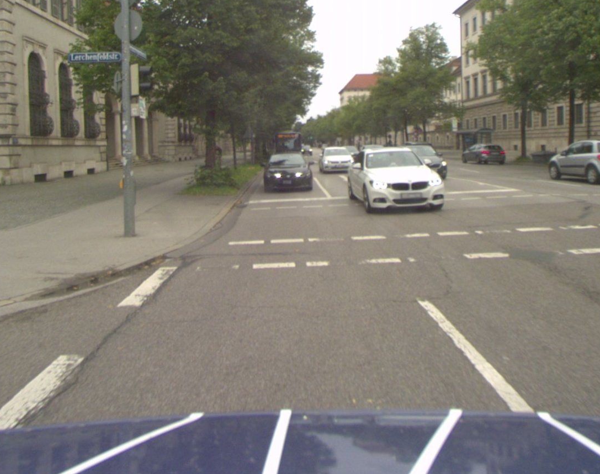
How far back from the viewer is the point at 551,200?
1283 centimetres

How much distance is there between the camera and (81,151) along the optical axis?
2751 centimetres

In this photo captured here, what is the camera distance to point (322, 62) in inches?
1498

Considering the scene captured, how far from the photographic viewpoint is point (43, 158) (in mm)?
23199

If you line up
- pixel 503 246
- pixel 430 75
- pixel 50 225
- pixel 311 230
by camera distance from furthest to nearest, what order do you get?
pixel 430 75 → pixel 50 225 → pixel 311 230 → pixel 503 246

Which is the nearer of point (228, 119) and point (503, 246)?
point (503, 246)

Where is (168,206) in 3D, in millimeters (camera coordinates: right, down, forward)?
(-3894, -913, 14624)

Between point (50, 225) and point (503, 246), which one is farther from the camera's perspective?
point (50, 225)

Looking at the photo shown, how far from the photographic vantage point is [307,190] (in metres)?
18.7

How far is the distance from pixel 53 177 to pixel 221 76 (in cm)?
1146

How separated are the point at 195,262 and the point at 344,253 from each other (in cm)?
233

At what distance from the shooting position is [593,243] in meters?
7.86

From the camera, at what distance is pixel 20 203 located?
52.6 ft

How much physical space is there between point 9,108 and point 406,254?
1920 cm

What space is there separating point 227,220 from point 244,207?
250 centimetres

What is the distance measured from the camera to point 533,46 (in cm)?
2671

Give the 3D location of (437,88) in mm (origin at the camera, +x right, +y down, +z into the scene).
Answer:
(14904, -16293, 53585)

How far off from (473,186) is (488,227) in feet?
27.2

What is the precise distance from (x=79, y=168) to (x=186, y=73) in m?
14.8

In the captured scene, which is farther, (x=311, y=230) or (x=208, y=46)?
(x=208, y=46)

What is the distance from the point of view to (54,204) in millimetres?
15345

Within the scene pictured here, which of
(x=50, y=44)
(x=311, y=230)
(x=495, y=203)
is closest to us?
(x=311, y=230)

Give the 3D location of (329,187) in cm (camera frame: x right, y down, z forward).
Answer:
(110, -200, 1963)
